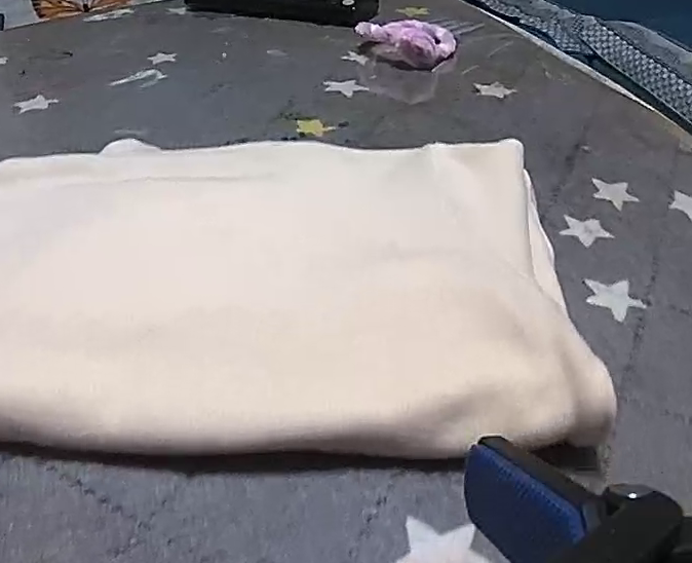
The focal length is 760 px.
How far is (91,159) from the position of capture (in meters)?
0.315

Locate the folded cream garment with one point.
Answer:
(206, 297)

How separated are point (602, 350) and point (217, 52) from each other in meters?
0.362

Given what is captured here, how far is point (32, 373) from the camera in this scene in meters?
0.213

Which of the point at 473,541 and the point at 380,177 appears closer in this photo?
the point at 473,541

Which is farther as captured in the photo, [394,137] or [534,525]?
[394,137]

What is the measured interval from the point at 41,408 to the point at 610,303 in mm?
198

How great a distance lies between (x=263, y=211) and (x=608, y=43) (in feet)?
4.737

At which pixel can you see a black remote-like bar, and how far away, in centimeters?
(285, 0), 56.4 centimeters

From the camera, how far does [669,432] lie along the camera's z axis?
0.218 m

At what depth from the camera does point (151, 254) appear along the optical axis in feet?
0.827

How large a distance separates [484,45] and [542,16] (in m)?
1.271

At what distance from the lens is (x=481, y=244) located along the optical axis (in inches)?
10.07

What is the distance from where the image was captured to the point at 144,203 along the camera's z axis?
27.8cm

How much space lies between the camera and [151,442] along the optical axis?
20.5cm

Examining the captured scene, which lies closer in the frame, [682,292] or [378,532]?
[378,532]

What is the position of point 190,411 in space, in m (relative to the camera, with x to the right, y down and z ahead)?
(-0.042, 0.036, 0.207)

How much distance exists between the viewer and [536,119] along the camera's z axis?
40.1 centimetres

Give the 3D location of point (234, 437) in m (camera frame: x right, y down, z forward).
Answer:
(-0.030, 0.043, 0.204)
